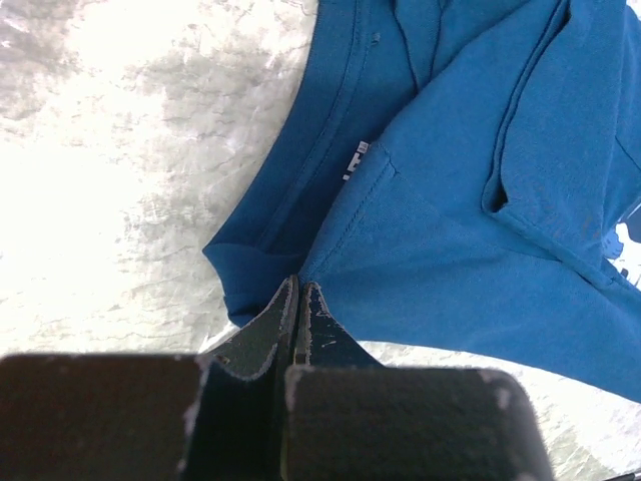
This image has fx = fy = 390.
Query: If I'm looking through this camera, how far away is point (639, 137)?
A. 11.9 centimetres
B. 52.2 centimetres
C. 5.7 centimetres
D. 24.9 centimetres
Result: D. 24.9 centimetres
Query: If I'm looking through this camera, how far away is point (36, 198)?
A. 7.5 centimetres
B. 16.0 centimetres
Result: B. 16.0 centimetres
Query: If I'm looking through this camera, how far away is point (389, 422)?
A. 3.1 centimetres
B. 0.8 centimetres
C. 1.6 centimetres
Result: A. 3.1 centimetres
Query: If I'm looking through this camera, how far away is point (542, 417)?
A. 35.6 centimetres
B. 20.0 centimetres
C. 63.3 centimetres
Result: A. 35.6 centimetres
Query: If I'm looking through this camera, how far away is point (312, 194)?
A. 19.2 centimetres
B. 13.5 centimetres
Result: A. 19.2 centimetres
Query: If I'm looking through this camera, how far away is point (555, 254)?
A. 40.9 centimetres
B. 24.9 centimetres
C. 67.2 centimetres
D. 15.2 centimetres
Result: B. 24.9 centimetres
